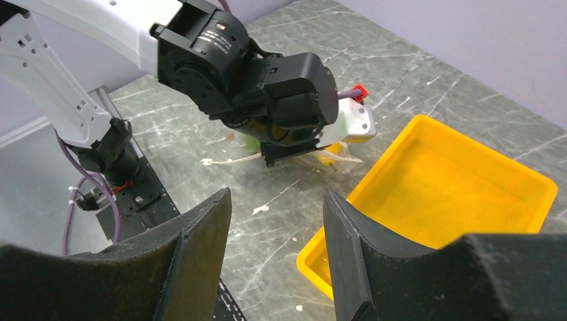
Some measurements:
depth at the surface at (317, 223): 511 millimeters
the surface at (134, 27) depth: 235 millimeters
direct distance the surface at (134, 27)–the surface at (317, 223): 395 millimeters
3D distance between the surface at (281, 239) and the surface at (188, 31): 360 millimeters
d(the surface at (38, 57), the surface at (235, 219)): 356 millimeters
